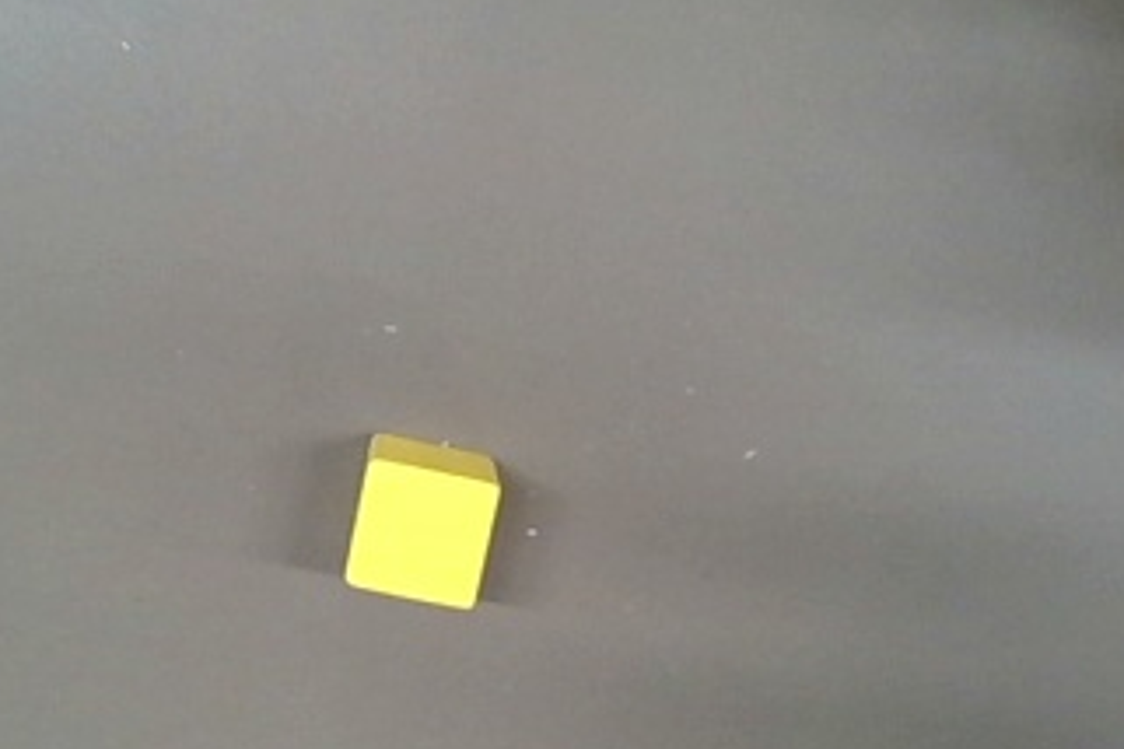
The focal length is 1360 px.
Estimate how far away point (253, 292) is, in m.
0.54
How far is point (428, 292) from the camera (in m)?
0.54
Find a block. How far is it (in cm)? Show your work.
Pixel: (425, 519)
Edge pixels: (357, 508), (491, 535)
Apparent size = sqrt((491 - 357)^2 + (535 - 508)^2) = 137 px
True size: about 5.0 cm
Depth = focal length * true size / apparent size = 1360 * 5.0 / 137 = 49.6 cm
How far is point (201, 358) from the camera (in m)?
0.54
